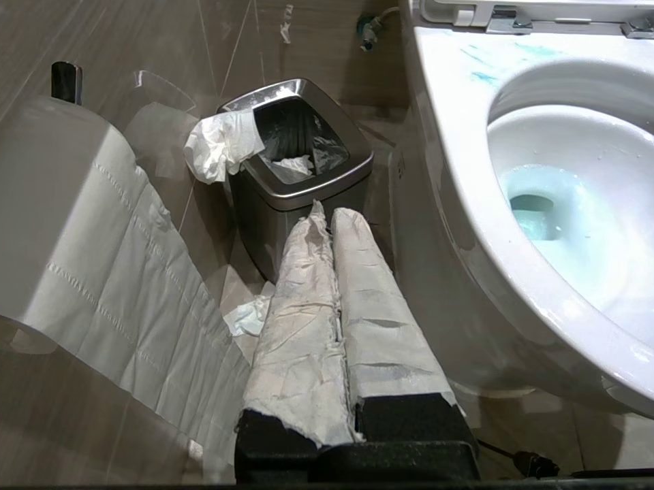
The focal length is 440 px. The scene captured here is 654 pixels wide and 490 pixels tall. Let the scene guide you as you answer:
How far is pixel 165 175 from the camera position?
0.504 metres

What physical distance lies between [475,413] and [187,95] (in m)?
0.662

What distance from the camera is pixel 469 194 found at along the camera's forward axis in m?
0.448

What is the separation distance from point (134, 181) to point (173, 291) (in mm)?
88

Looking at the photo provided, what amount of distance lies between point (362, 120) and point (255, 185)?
0.603 meters

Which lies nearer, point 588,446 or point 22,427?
point 22,427

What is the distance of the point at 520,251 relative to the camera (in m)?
0.415

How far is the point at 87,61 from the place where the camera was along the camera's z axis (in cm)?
31.8

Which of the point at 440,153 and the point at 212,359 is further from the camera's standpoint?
the point at 440,153

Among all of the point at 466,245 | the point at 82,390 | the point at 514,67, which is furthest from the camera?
the point at 514,67

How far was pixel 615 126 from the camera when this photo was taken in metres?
0.619

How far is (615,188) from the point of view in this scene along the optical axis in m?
0.631

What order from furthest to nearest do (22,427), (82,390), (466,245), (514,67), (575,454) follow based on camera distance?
(575,454), (514,67), (466,245), (82,390), (22,427)

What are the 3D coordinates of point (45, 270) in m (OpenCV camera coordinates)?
(-0.113, 0.010, 0.164)

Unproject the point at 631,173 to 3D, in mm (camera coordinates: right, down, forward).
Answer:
(401, -94, 618)

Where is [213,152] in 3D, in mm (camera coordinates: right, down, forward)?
(-161, -131, 606)

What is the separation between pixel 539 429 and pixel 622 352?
437mm

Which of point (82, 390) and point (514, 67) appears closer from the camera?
point (82, 390)

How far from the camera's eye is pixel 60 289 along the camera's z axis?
17.1 cm

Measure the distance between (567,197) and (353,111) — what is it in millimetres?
609

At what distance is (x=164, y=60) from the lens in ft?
1.541

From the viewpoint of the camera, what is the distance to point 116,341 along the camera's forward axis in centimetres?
21.7

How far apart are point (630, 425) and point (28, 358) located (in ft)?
2.823
